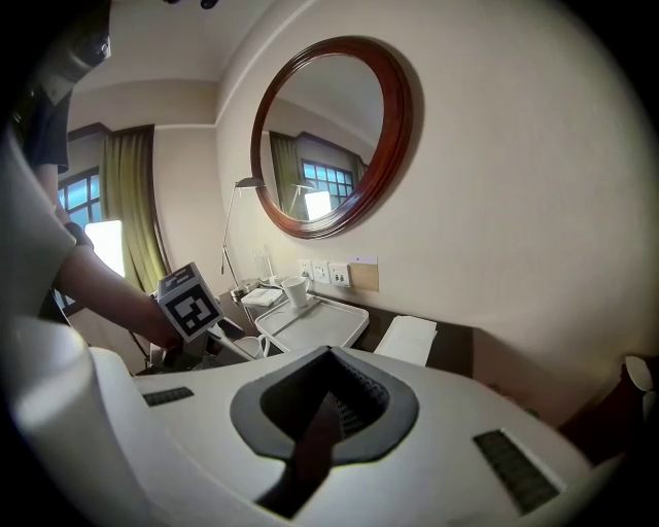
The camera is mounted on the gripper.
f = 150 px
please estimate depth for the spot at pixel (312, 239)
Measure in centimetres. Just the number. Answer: 60.5
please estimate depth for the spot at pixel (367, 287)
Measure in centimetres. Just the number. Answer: 50.6
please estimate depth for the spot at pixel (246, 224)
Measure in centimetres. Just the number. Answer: 98.8
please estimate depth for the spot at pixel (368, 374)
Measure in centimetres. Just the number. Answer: 7.1
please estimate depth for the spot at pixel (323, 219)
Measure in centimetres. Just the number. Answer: 51.3
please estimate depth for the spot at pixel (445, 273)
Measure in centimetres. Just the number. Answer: 33.5
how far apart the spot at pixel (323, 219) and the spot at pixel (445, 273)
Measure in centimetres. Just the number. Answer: 39.7
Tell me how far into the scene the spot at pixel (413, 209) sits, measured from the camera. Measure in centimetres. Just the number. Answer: 34.3
